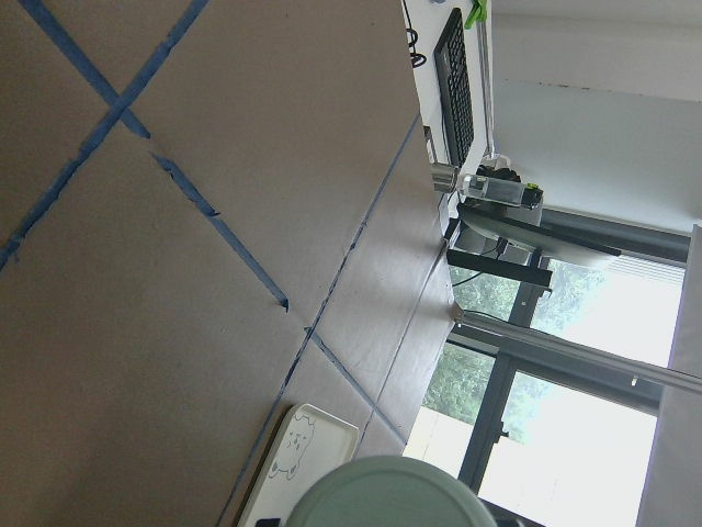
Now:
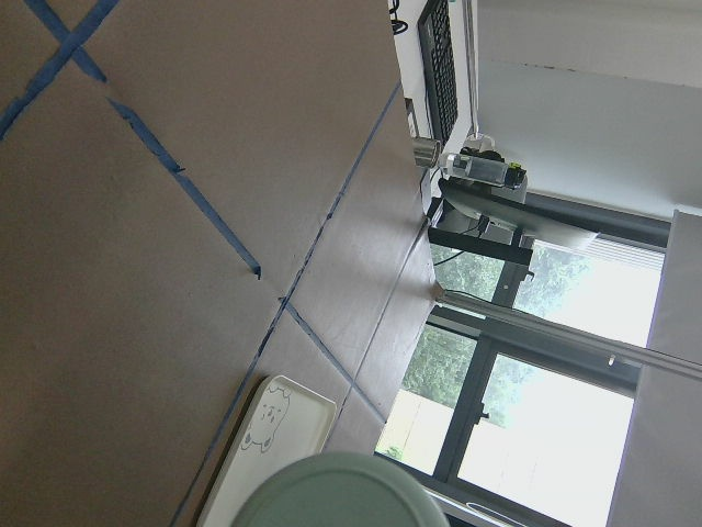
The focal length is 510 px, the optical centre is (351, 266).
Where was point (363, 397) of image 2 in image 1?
[384, 421]
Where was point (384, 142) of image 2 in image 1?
[404, 171]
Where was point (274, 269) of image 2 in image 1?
[301, 301]
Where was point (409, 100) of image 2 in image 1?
[427, 128]
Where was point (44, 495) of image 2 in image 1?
out of view
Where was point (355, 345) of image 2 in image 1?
[377, 369]
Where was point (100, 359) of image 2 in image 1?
[140, 397]
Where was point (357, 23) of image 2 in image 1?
[378, 62]
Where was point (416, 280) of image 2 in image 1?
[435, 302]
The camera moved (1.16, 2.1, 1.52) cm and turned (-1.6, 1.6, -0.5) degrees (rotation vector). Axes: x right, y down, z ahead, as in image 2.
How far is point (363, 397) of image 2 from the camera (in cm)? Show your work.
Same point in image 1: (384, 421)
Lens distortion: small
Without the rotation = (384, 421) rotated by (1.6, -1.6, 0.5) degrees = (368, 406)
Parallax in y = 406 - 397 = 9 px, too small to triangulate
Depth by eye ≈ 108.7 cm
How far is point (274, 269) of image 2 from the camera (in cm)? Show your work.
Same point in image 1: (301, 301)
Lens distortion: small
Without the rotation = (301, 301) rotated by (1.6, -1.6, 0.5) degrees = (286, 286)
Parallax in y = 286 - 269 = 17 px
Pixels from centre = 286 - 266 = 20 px
Depth = (focal length * move down - pixels from centre * move ahead) / parallax = (510 * 2.1 - 20 * 1.52) / 17 = (1071 - 30.4) / 17 = 1040.6 / 17 = 61.2 cm
